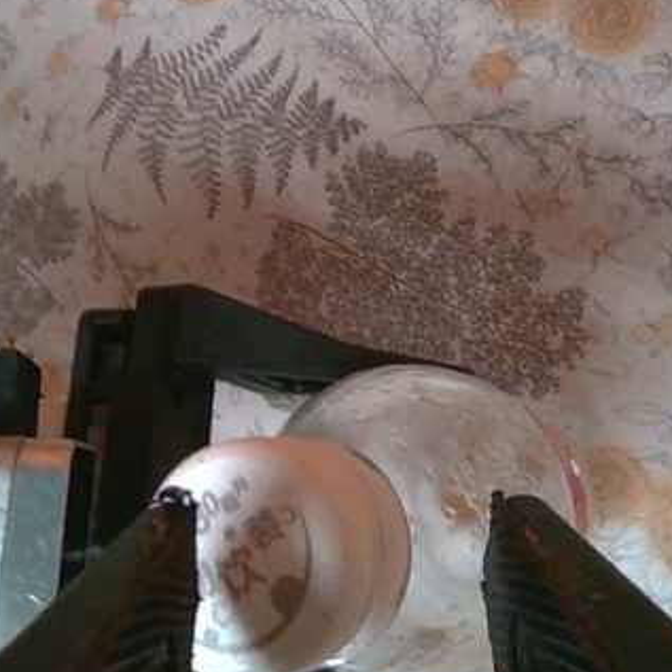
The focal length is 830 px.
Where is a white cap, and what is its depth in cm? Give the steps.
Position in the image: (302, 531)
Edge pixels: (275, 440), (312, 668)
Size in pixels = sqrt((312 - 275)^2 + (668 - 440)^2) = 231 px
Physical size ≈ 2.8 cm
Depth = focal length * physical size / size in pixels = 830 * 2.8 / 231 = 10.1 cm
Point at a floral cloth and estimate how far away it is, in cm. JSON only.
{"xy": [564, 75], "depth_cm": 36.9}
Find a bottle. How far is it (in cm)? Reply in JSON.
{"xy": [344, 522], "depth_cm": 10.4}
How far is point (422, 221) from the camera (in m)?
0.376
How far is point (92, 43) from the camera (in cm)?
46.1
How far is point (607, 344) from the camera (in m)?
0.340
